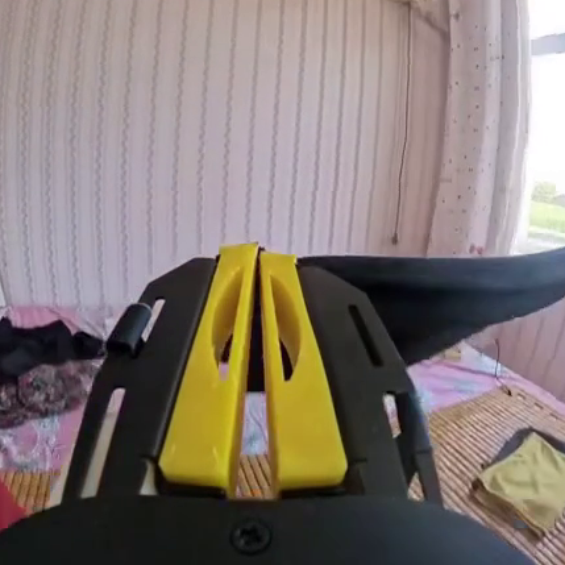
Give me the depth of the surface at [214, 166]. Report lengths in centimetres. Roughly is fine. 197 cm
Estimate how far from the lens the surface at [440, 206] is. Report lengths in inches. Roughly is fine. 98 in
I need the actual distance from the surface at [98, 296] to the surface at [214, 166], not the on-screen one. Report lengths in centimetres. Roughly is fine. 99 cm
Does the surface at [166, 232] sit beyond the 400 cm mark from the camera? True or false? False
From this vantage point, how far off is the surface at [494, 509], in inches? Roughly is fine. 33 in
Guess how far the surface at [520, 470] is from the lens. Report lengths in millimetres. 928 mm
